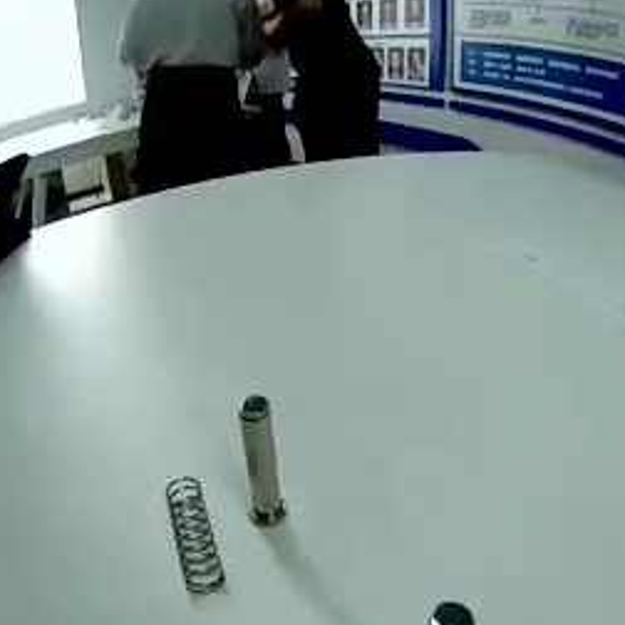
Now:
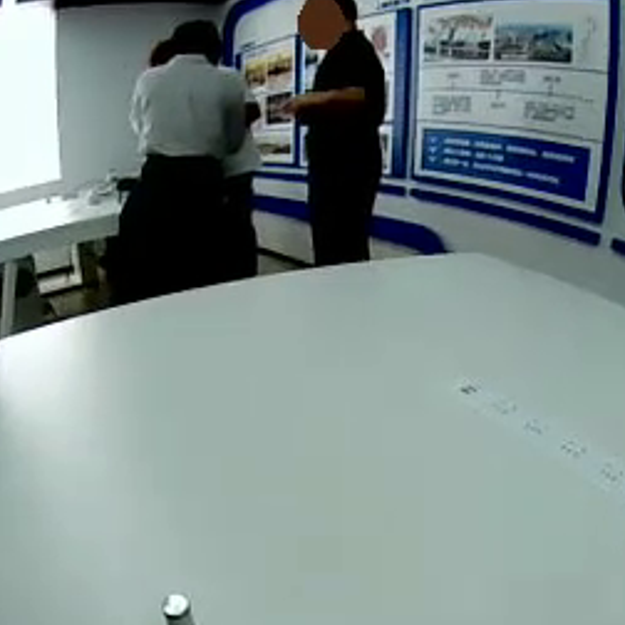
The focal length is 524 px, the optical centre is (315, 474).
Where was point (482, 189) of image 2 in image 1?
[523, 102]
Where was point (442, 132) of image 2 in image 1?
[481, 46]
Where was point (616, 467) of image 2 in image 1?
out of view
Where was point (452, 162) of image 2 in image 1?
[492, 75]
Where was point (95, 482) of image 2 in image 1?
[145, 331]
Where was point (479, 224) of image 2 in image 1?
[522, 137]
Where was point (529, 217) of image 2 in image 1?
[573, 131]
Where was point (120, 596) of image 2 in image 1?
[176, 433]
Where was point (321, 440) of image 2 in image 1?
[389, 290]
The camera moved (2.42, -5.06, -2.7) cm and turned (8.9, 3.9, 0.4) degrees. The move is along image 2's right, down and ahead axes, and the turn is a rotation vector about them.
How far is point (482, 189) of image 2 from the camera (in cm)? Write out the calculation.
In image 1: (523, 102)
Lens distortion: too large to triangulate
Depth ~ 222.8 cm
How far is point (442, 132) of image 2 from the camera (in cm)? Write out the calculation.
In image 1: (481, 46)
Lens distortion: too large to triangulate
Depth ~ 225.1 cm
